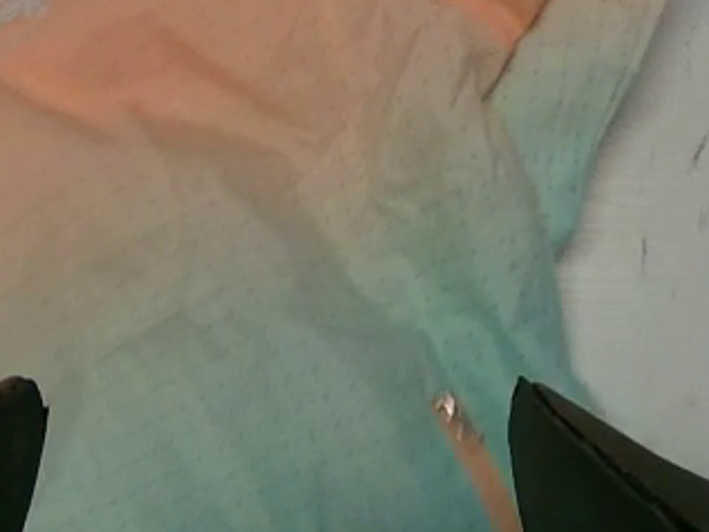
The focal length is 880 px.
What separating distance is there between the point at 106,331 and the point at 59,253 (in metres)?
0.035

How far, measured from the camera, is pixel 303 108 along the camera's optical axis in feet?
1.062

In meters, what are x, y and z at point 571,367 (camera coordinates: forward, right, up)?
(0.323, 0.079, -0.037)

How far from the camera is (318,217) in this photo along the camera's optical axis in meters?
0.320

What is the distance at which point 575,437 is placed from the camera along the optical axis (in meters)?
0.118

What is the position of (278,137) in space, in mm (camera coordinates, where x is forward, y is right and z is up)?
(326, -28, 47)

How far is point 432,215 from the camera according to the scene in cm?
30.8

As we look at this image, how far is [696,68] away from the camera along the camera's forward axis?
334mm

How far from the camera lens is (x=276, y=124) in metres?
0.325

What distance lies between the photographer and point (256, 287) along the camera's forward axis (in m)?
0.315

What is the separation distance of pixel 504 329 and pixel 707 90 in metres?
0.121

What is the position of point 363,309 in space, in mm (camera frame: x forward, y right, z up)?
(312, 3, -16)

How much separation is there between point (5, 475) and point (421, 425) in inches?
7.52

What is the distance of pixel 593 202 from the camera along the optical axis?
1.094ft

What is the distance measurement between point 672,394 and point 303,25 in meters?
0.190

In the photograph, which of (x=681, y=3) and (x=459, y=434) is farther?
(x=681, y=3)

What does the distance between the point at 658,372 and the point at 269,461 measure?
0.145 metres

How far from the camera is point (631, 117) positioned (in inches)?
13.19

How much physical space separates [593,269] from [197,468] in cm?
16.3
